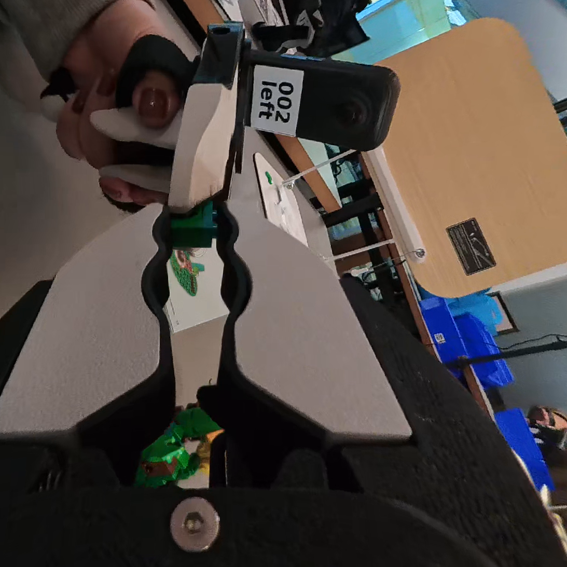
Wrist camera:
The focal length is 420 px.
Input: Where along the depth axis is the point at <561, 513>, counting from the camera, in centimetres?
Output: 166.1 centimetres
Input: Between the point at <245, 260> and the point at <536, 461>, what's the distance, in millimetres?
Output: 2141 millimetres
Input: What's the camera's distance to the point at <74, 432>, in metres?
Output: 0.062 metres
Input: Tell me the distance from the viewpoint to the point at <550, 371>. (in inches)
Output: 148.6 inches
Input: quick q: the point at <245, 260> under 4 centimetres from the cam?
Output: no
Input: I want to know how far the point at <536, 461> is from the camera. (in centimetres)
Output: 192.0 centimetres
